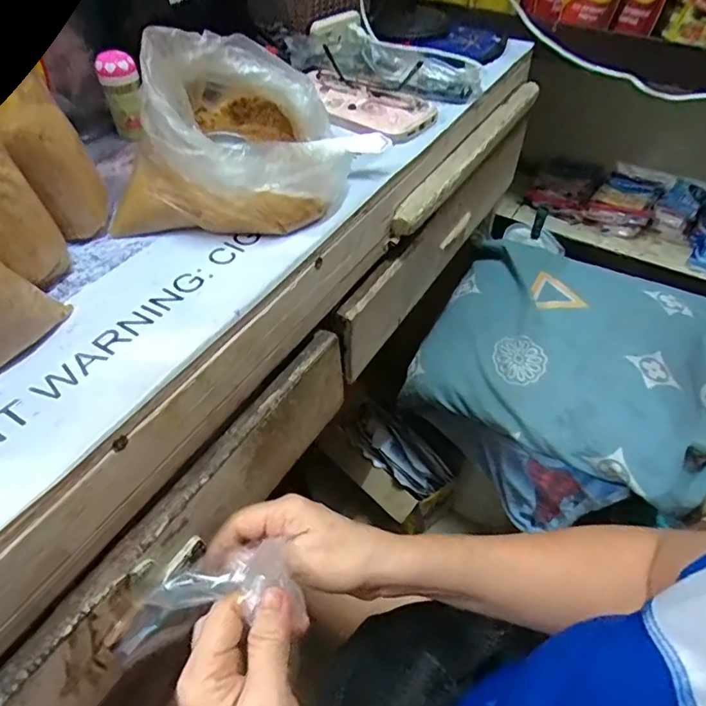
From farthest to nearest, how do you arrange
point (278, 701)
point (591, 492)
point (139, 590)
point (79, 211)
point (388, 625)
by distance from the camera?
point (591, 492)
point (388, 625)
point (79, 211)
point (139, 590)
point (278, 701)

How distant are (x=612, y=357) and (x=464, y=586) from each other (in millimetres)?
434

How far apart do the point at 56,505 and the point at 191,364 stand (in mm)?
107

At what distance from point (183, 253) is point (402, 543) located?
0.875 feet

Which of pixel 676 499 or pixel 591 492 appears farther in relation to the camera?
pixel 591 492

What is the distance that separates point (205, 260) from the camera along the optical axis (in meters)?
0.385

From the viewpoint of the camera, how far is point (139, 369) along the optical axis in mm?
316

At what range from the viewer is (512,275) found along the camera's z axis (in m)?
0.776

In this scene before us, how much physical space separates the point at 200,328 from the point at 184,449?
0.276ft

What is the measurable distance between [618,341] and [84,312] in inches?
24.58

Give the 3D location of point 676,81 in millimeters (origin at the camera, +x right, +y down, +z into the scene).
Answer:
(435, -365, 684)

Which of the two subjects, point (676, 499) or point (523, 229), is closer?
point (676, 499)

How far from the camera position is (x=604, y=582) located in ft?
1.146

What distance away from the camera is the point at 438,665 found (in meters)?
0.424

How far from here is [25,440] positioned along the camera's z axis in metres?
0.282

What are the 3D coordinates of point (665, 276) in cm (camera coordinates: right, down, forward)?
(48.5, -11.9, 79.0)

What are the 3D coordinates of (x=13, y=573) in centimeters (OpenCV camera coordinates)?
(-17.9, 11.6, 26.8)

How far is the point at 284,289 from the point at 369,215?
0.413 feet

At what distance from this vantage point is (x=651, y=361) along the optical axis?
25.67 inches

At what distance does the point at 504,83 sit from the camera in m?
0.641

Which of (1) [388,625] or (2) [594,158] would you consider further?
(2) [594,158]

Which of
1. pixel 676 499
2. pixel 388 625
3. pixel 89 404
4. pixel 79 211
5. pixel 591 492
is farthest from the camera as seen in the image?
pixel 591 492

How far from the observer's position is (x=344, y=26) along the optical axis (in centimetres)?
64.5
